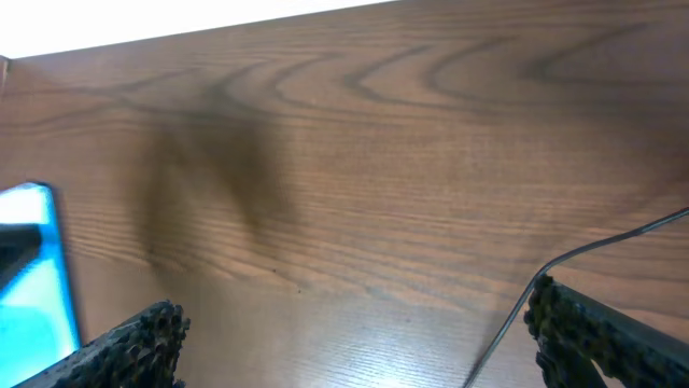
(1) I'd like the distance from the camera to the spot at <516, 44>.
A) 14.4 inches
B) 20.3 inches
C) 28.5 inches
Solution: A
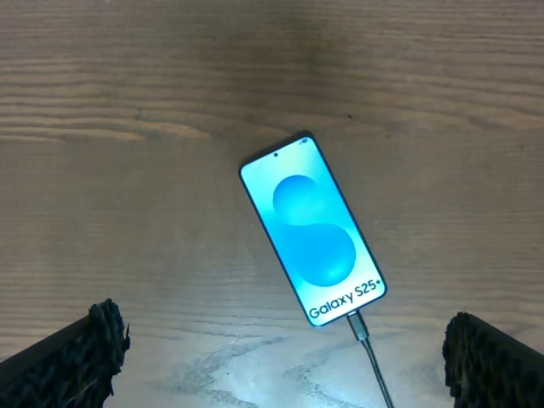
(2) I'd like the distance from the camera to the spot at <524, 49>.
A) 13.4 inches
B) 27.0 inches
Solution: A
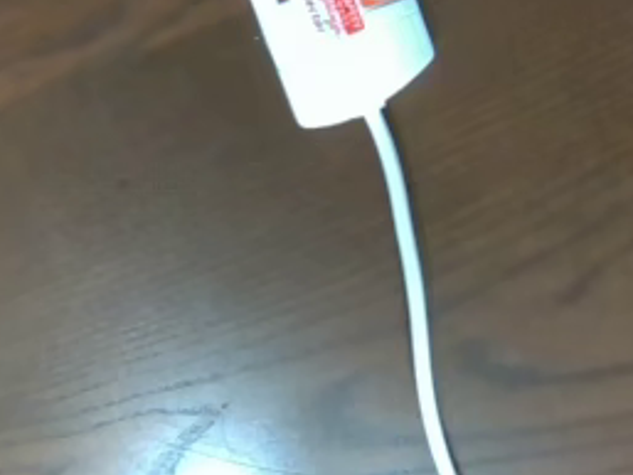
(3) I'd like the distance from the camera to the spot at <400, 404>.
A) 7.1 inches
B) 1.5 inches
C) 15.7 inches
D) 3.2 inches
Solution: C
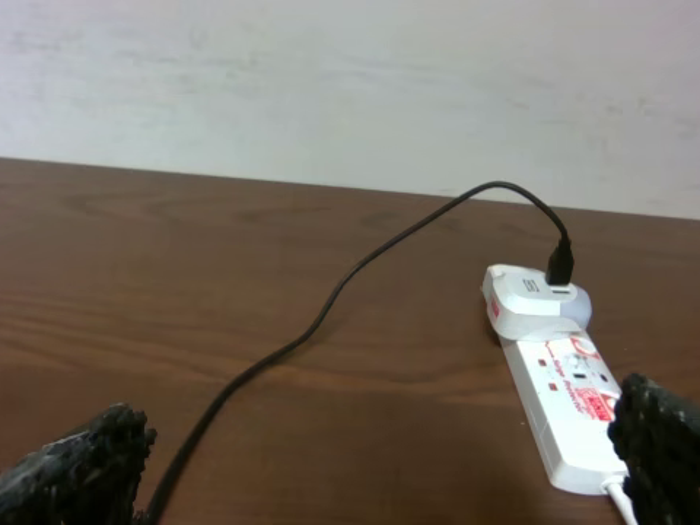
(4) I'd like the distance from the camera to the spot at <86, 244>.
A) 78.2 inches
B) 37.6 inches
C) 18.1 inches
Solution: C
